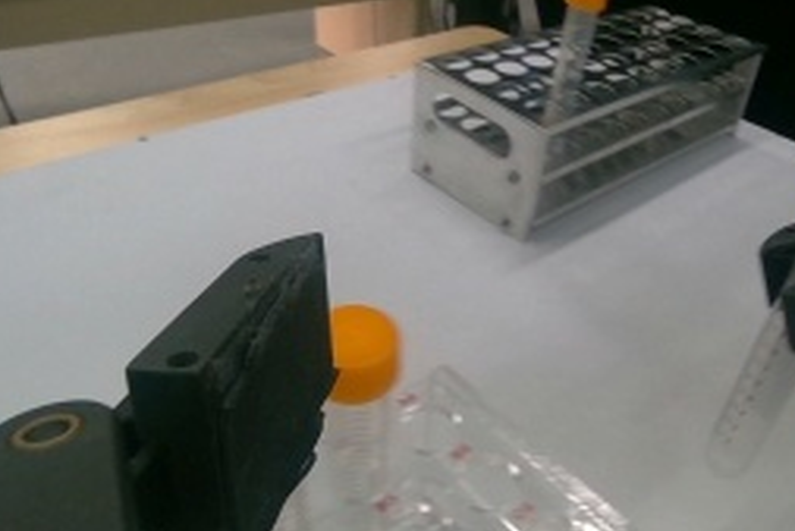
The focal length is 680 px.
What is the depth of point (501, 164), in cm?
37.9
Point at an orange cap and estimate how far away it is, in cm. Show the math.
Location: (362, 328)
Opposite edges: (364, 306), (364, 403)
Apparent size = 403 - 306 = 97 px
Real size ≈ 2.2 cm
Depth = focal length * real size / apparent size = 680 * 2.2 / 97 = 15.4 cm
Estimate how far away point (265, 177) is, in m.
0.419
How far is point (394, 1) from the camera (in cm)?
181.0
